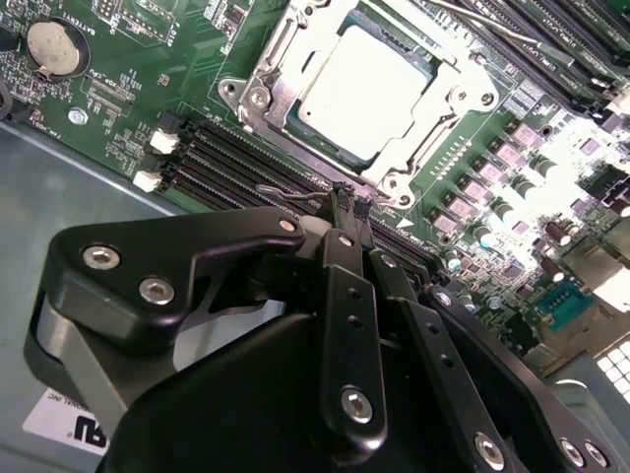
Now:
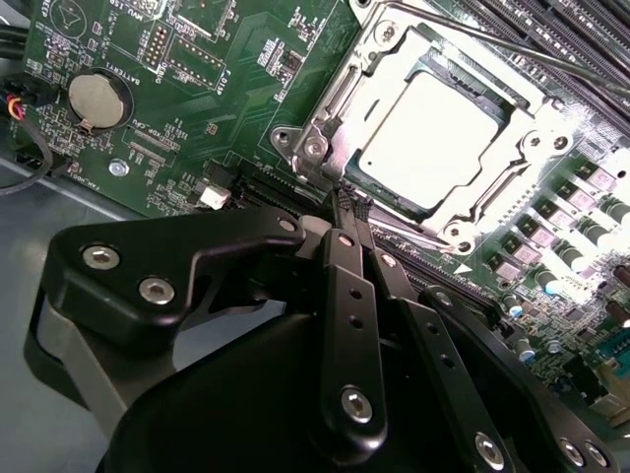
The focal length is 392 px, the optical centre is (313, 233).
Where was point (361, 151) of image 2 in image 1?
[300, 101]
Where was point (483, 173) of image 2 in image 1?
[416, 126]
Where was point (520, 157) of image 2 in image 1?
[451, 112]
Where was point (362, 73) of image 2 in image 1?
[298, 26]
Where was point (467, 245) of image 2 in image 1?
[407, 199]
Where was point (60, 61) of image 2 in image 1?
[19, 10]
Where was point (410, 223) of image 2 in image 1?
[352, 175]
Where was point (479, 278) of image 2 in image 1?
[421, 232]
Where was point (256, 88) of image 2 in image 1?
[203, 40]
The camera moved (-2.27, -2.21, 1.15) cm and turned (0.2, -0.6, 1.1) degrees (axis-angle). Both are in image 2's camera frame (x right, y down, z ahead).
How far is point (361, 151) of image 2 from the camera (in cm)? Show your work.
Same point in image 1: (300, 101)
Lens distortion: small
Corrected for the turn = (300, 101) rotated by (-0.2, 0.6, -1.1) degrees = (302, 103)
Disparity in x = 302 - 361 = -59 px
Pixels from centre = 302 - 313 = -11 px
Depth = (focal length × move right - pixels from centre × move ahead) / disparity = (392 × (-2.27) - (-11) × 1.15) / (-59) = (-889.84 - (-12.65)) / (-59) = -877.19 / (-59) = 14.9 cm
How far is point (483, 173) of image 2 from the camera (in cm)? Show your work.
Same point in image 1: (416, 126)
Lens distortion: small
Corrected for the turn = (416, 126) rotated by (-0.2, 0.6, -1.1) degrees = (418, 125)
Disparity in x = 418 - 483 = -65 px
Pixels from centre = 418 - 313 = 105 px
Depth = (focal length × move right - pixels from centre × move ahead) / disparity = (392 × (-2.27) - 105 × 1.15) / (-65) = (-889.84 - 120.75) / (-65) = -1010.59 / (-65) = 15.5 cm
